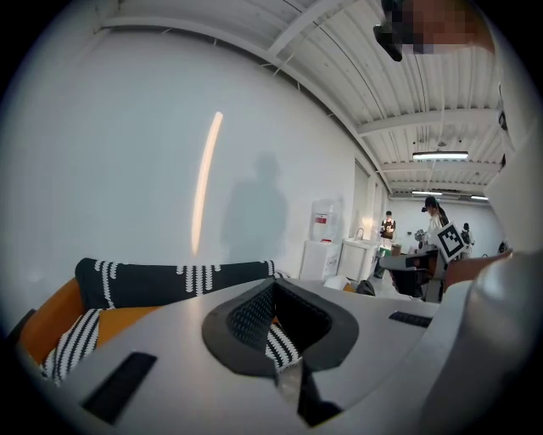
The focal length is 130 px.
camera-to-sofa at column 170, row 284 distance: 2.1 feet
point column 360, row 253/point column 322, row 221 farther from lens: point column 360, row 253
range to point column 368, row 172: 10.1 feet
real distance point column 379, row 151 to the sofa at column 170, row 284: 13.8 feet
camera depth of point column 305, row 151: 4.4 feet
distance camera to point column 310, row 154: 4.5 feet
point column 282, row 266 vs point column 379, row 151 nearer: point column 282, row 266
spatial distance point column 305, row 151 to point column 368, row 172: 9.8 feet
